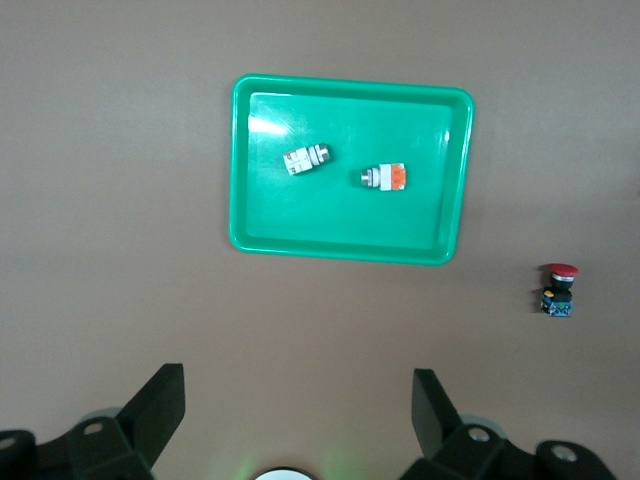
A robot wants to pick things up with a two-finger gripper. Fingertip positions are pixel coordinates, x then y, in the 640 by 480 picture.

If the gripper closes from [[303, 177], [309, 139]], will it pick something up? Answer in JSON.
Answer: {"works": true}

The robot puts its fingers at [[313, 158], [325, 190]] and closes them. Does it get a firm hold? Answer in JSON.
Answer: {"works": false, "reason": "finger_hits_object"}

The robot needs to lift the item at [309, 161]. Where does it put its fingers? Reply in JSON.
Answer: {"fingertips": [[302, 141], [313, 174]]}

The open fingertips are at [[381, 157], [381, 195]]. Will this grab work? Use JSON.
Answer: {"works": true}

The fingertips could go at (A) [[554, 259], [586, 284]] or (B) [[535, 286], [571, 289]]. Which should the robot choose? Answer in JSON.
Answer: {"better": "B", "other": "slips"}

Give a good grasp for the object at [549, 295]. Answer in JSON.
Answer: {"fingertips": [[526, 295], [574, 305]]}

